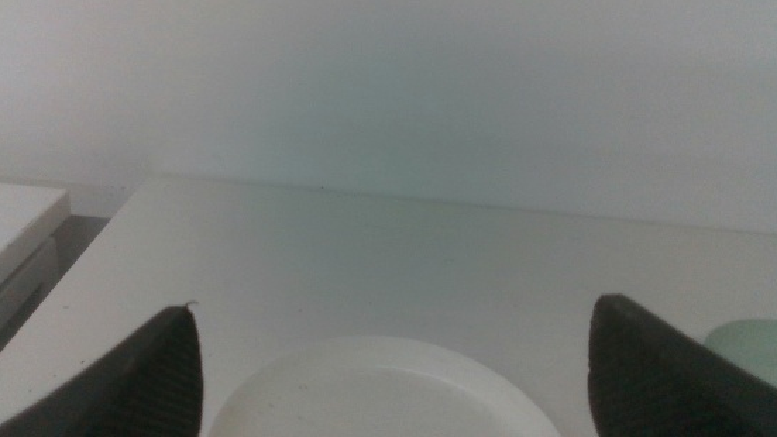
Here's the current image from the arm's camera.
What's the lateral misalignment of the white bowl at 375,388 relative to the jaws? (Unit: centimeters)
0.3 cm left
Along the line the hand is pointing, how far ahead of the fingertips does the white bowl at 375,388 lie? (Unit: centimeters)
22.5 cm
In the wrist-mounted camera's frame, is an up or a down shift needed to point at the white bowl at 375,388?
down
